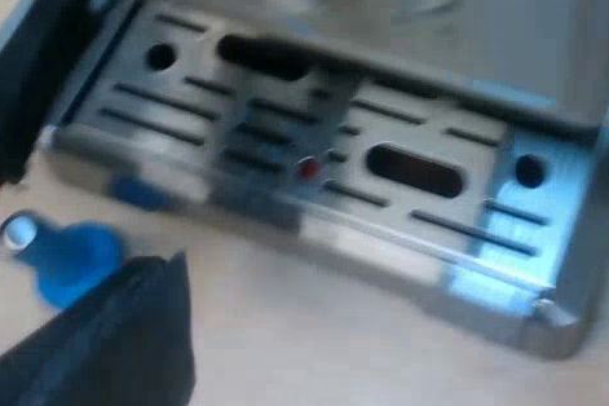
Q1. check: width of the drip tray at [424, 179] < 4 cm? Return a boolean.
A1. False

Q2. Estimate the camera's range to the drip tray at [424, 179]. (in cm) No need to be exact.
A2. ~41 cm

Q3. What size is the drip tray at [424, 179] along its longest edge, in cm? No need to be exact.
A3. ~32 cm

